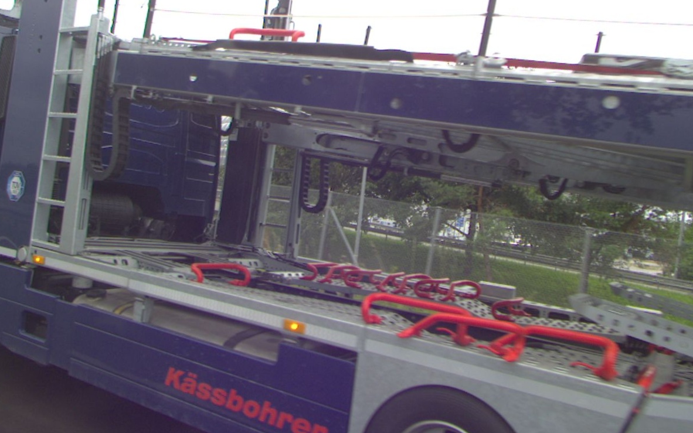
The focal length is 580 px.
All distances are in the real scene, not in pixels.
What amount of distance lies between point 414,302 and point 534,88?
2372mm

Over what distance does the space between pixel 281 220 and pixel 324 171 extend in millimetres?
624

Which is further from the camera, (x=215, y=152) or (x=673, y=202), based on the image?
(x=215, y=152)

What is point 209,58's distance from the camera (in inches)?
122

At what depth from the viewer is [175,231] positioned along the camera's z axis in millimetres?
4904

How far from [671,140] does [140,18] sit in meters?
2.98

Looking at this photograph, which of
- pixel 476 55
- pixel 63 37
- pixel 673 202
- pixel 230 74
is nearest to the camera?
pixel 476 55

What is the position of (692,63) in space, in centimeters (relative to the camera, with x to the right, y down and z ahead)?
(121, -52, 206)

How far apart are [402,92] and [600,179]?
8.41ft

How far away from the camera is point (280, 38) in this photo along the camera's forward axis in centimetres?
302

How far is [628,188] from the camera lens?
4.35 meters

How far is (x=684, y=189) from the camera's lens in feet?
13.2

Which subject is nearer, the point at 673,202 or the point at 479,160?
the point at 673,202

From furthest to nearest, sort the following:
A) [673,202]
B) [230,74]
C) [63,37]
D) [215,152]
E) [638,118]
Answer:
[63,37] > [215,152] > [673,202] > [230,74] > [638,118]

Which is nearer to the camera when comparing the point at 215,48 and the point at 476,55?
the point at 476,55

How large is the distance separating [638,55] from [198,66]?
215 cm

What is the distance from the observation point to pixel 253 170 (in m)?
5.70

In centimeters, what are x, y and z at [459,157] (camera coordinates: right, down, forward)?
(97, -48, 498)

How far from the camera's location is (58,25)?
5248 mm

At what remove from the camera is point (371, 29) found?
2834 millimetres

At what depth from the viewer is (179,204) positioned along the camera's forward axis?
5.45 m

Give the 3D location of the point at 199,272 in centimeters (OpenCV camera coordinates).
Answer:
(-105, 38, 408)

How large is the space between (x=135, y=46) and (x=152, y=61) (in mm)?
134
